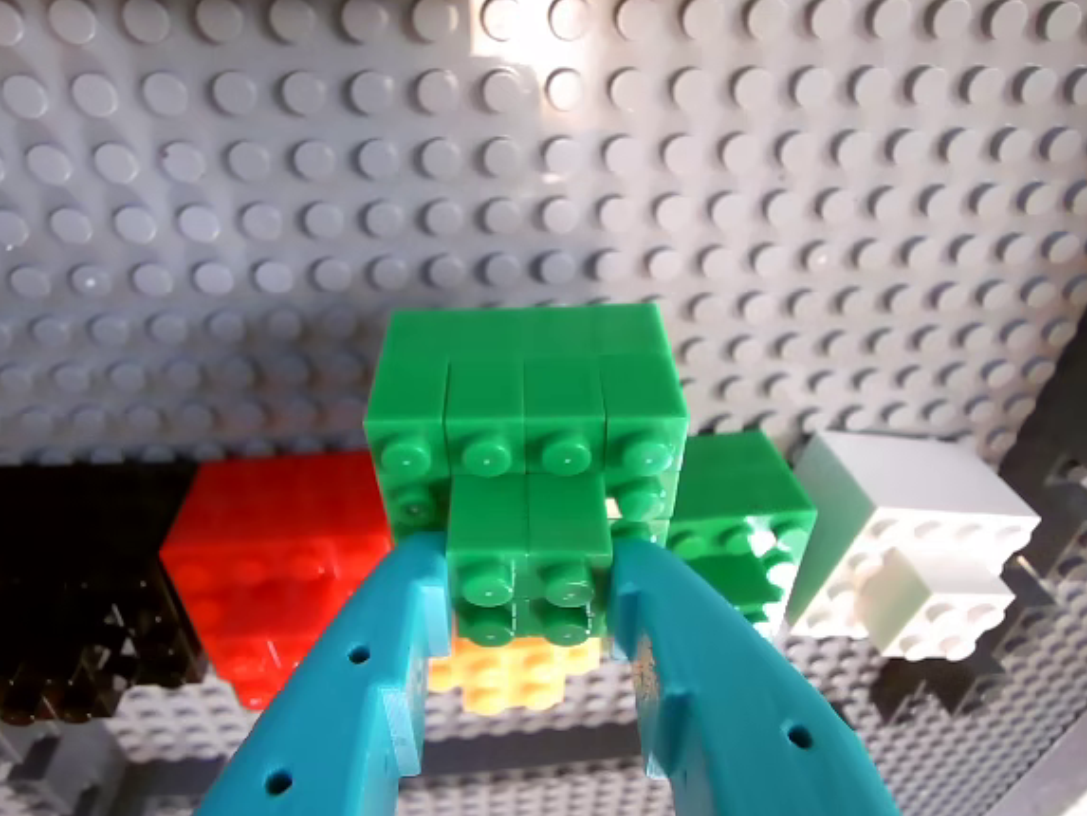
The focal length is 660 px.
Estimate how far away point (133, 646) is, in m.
0.093
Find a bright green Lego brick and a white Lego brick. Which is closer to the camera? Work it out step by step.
Bright green Lego brick: at (562, 397), depth ≈ 6.1 cm
White Lego brick: at (926, 606), depth ≈ 9.5 cm
Compare the depths: 6.1 < 9.5
Closer: bright green Lego brick
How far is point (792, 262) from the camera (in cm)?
9.2
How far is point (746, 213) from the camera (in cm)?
8.8
